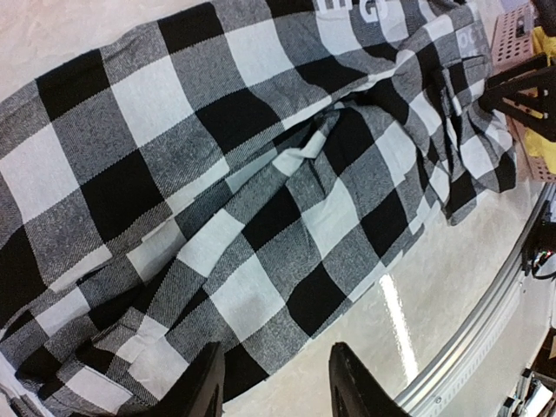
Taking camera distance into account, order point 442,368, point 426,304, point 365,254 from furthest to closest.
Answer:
point 442,368 → point 426,304 → point 365,254

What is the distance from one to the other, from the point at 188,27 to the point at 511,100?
32.1 centimetres

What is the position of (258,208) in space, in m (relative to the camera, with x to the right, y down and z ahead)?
(-0.011, 0.003, 0.181)

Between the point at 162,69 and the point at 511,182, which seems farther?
the point at 511,182

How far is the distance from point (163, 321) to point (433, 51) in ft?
0.954

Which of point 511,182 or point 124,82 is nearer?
point 124,82

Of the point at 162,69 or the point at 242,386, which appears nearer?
the point at 162,69

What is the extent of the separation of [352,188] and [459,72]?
0.172 metres

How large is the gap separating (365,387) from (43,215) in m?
0.163

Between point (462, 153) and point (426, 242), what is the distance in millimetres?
96

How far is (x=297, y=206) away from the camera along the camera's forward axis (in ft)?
0.602

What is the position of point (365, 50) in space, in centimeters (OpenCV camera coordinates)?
(7.1, -12.1, 20.5)

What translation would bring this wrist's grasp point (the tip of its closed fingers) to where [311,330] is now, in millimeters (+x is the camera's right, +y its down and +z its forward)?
(25, 37, 103)

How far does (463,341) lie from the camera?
329 mm

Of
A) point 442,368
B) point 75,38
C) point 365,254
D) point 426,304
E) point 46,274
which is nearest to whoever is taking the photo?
point 46,274

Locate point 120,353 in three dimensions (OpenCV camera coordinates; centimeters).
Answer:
(-9.2, 8.8, 14.3)

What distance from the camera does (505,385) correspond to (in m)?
0.471

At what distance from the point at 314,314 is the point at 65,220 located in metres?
0.169

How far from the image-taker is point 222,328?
17.0 centimetres

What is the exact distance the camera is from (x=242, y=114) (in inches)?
6.29

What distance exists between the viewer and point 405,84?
0.660ft

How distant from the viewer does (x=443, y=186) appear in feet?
0.830

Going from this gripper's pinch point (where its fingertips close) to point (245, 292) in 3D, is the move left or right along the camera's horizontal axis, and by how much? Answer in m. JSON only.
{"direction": "left", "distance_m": 0.019}

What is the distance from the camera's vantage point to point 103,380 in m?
0.131

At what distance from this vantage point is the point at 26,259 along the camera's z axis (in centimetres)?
11.2

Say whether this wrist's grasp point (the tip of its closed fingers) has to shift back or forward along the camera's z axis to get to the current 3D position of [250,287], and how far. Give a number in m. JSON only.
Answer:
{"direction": "forward", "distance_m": 0.082}

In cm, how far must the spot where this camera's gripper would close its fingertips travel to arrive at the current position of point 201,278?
8.4
